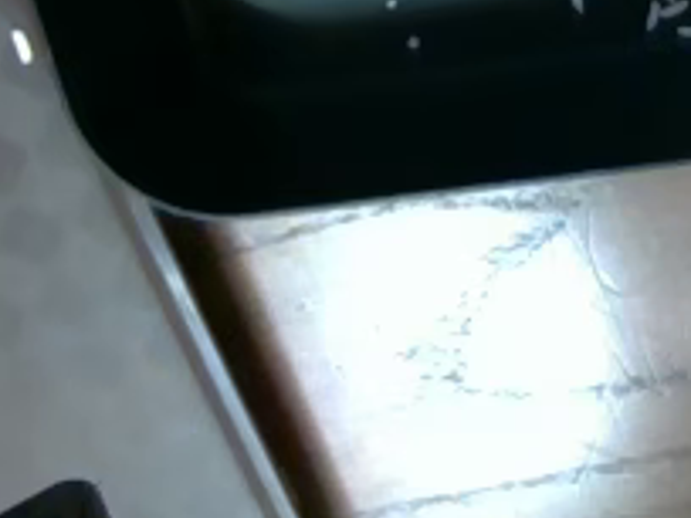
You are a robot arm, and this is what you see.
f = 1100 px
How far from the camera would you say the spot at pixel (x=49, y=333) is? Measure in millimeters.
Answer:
Approximately 272mm
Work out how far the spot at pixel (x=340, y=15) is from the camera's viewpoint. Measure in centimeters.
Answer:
Approximately 22.5cm
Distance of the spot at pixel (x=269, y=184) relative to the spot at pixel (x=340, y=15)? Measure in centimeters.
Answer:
Approximately 4.0cm
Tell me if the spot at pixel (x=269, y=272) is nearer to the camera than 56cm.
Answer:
Yes
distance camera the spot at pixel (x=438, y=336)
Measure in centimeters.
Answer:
Approximately 25.9cm
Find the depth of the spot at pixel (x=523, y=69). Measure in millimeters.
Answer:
Approximately 222mm
